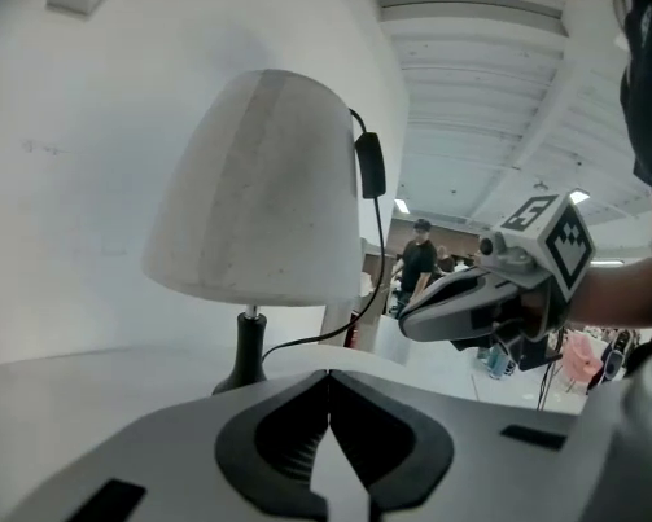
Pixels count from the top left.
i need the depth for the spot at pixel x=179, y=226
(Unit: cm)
10.3 centimetres
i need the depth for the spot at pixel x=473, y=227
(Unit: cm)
388.5 centimetres
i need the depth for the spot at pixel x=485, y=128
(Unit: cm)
155.7 centimetres
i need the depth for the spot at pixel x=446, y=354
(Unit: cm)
239.0 centimetres
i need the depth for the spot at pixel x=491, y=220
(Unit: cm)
393.4 centimetres
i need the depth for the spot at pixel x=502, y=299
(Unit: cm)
11.4 centimetres
